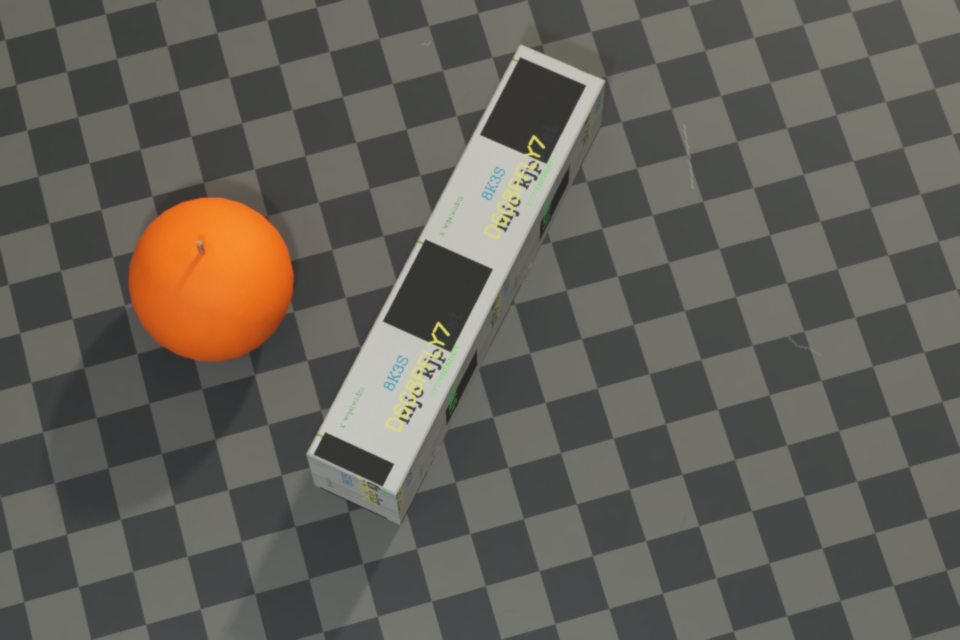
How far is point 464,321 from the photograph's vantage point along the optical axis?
889 millimetres

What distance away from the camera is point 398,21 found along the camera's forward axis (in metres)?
0.983

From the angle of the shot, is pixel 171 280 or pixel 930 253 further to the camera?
pixel 930 253

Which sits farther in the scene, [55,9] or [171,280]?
[55,9]

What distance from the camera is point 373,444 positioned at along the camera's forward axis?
0.873 metres

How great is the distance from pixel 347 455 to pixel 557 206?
0.146 meters

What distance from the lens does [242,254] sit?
2.912 feet

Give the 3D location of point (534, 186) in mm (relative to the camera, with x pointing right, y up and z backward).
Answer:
(21, 52, -908)

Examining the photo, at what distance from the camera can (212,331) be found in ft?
2.915

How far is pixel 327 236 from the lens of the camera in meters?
0.951

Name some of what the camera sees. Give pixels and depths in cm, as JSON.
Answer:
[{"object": "box", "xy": [457, 286], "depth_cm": 89.4}]

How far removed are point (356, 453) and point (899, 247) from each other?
0.243 m

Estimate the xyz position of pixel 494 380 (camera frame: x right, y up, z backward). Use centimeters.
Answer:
(0.6, -2.4, -92.9)

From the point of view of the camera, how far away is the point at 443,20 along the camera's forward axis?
983mm

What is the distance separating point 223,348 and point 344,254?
7.7 cm

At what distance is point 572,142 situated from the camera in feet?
2.999

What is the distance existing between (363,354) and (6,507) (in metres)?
0.157

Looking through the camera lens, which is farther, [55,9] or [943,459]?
[55,9]
